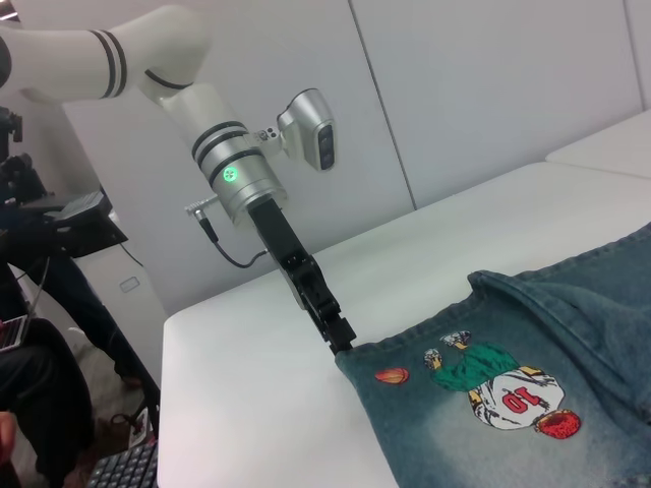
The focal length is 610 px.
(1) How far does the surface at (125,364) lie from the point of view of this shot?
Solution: 198.9 centimetres.
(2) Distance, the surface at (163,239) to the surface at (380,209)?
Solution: 31.2 centimetres.
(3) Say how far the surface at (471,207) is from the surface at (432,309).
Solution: 28.6 centimetres.
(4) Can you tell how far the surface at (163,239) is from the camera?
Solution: 84.0 centimetres.
